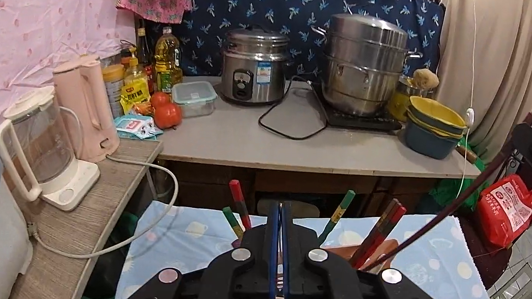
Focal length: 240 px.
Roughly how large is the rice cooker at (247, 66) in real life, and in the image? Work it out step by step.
Actual size ≈ 21.8 cm
Endpoints: (222, 64), (284, 70)
Apparent size = √((284 - 222)² + (70 - 64)²) = 62 px
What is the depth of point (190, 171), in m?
0.731
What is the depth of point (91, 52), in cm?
61.9
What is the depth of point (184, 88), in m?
0.773
